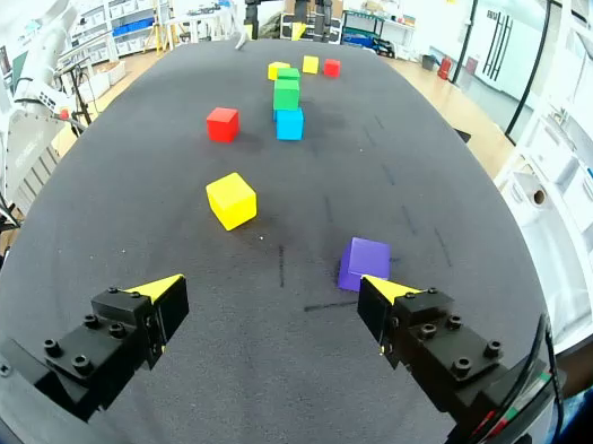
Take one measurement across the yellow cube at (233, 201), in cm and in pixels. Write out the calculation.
True span ≈ 4.0 cm
Edges: (221, 179), (244, 221)
Span in pixels = √((244 − 221)² + (221 − 179)²) = 48 px
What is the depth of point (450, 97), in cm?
240.0
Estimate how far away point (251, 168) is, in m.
0.249
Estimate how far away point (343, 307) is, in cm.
15.6
